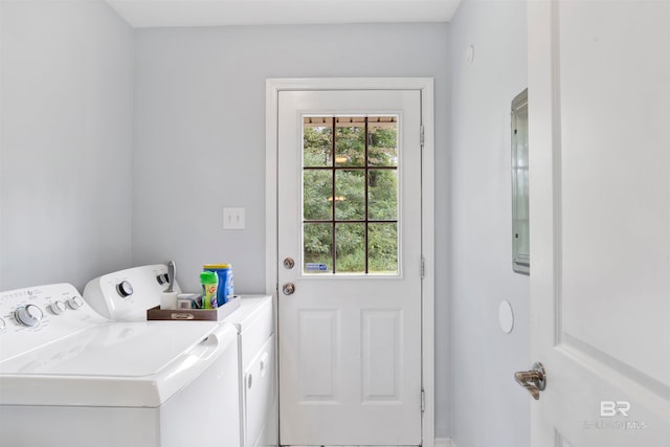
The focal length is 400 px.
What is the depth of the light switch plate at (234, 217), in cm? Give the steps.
Endpoints: (222, 218), (245, 218)
Physical size ≈ 11.9 cm
Apparent size = 245 − 222 = 23 px
Depth = focal length × physical size ÷ apparent size = 400 × 11.9 ÷ 23 = 207.0 cm
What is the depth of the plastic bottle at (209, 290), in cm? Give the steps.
Endpoints: (208, 270), (211, 309)
Physical size ≈ 15.4 cm
Apparent size = √((211 − 208)² + (309 − 270)²) = 39 px
Depth = focal length × physical size ÷ apparent size = 400 × 15.4 ÷ 39 = 157.9 cm
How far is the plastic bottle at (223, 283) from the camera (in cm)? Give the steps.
Endpoints: (206, 264), (223, 305)
Physical size ≈ 19.1 cm
Apparent size = √((223 − 206)² + (305 − 264)²) = 44 px
Depth = focal length × physical size ÷ apparent size = 400 × 19.1 ÷ 44 = 173.6 cm
